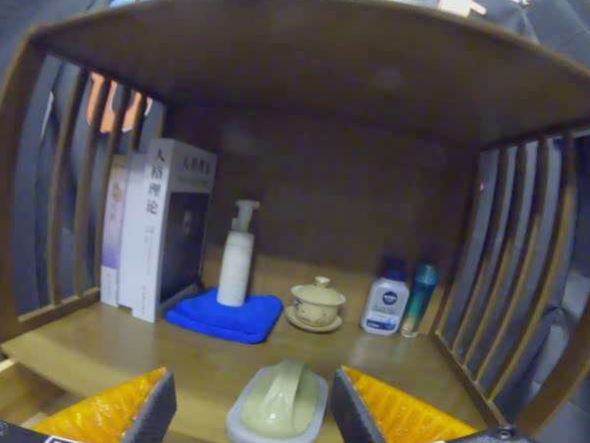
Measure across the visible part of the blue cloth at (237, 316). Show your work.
Real span ≈ 14.6 cm
Opposite edges: (171, 308), (275, 321)
Apparent span = sqrt((275 - 171)^2 + (321 - 308)^2) = 105 px
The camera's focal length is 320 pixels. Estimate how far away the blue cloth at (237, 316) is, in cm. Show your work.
Depth = focal length * real span / apparent span = 320 * 14.6 / 105 = 44.5 cm
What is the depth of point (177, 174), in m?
0.40
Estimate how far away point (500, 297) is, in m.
0.31
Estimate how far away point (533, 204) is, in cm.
25.2
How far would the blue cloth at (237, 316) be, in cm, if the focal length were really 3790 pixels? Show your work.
Depth = focal length * real span / apparent span = 3790 * 14.6 / 105 = 527.0 cm
